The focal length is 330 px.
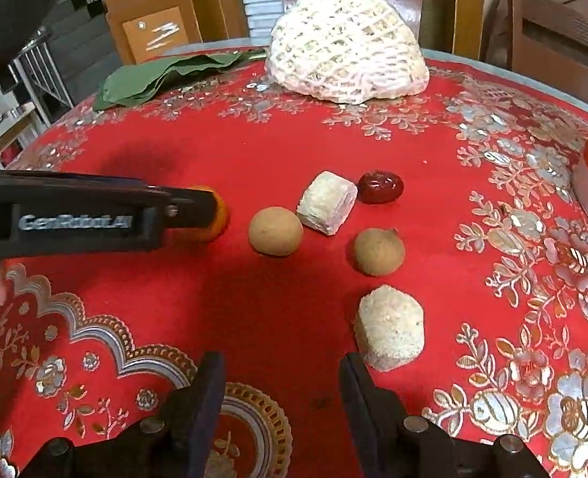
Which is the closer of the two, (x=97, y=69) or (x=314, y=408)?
(x=314, y=408)

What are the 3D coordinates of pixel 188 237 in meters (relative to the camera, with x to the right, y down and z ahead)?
(-0.062, -0.001, 0.186)

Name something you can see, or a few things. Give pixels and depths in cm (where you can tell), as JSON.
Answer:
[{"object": "orange", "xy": [221, 219]}, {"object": "dark red fruit", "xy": [380, 187], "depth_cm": 18.7}, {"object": "white foam-net mound", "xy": [347, 40]}]

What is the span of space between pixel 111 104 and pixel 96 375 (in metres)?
0.393

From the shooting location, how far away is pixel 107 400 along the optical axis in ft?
0.426

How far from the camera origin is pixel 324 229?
0.580 feet

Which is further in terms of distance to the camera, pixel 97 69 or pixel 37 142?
pixel 97 69

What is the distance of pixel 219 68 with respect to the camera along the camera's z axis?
0.409 meters

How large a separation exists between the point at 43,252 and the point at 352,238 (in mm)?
150

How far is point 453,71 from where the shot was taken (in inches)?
13.84

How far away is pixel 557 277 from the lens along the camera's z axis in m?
0.150

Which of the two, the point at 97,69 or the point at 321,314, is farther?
the point at 97,69

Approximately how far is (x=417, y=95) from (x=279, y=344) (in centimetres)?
28.7

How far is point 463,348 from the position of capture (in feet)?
0.436

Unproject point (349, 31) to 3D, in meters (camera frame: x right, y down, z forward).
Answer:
(0.051, -0.187, 0.251)

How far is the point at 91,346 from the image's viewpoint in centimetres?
15.1

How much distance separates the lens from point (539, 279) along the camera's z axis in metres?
0.151

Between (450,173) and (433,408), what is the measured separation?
0.161m
